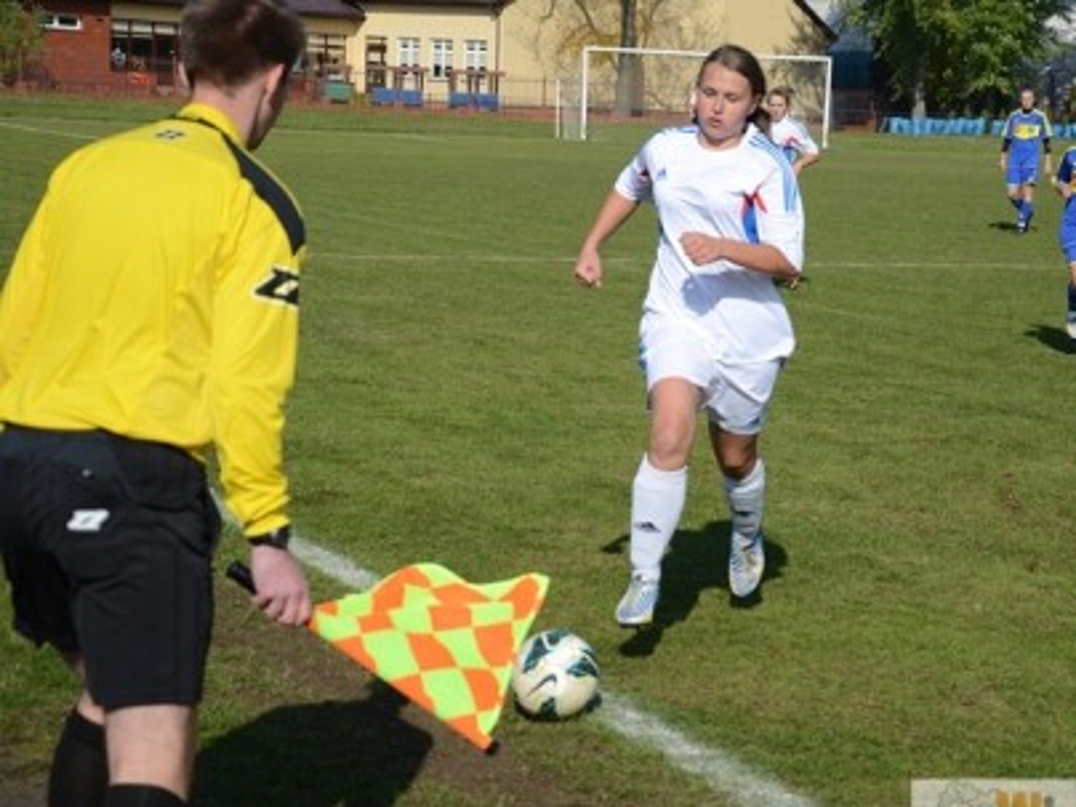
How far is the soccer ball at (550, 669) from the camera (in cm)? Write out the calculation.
Endpoints: (554, 629), (554, 720)
Actual size: about 28.4 cm
Apparent size = 720 - 629 = 91 px
Focal length: about 1860 px
Depth = focal length * actual size / apparent size = 1860 * 28.4 / 91 = 580.5 cm
